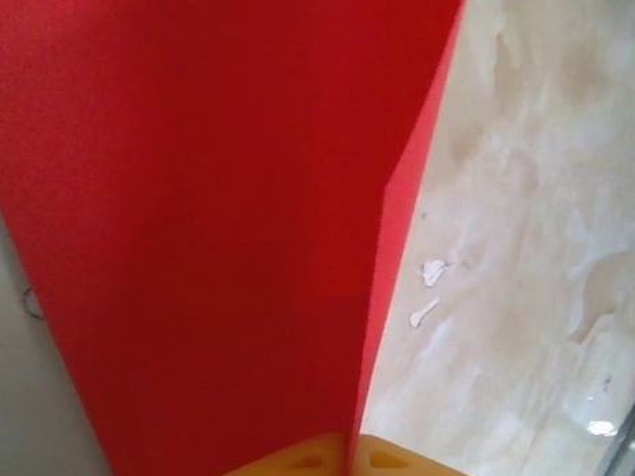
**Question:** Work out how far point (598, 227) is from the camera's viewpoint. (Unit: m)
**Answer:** 0.183m

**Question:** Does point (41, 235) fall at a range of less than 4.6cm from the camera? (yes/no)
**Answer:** no

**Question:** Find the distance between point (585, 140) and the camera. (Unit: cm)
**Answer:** 16.8cm

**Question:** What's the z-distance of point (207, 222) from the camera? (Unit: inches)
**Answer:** 3.4in

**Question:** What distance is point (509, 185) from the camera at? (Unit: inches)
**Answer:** 5.7in

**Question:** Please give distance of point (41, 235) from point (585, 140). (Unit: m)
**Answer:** 0.157m

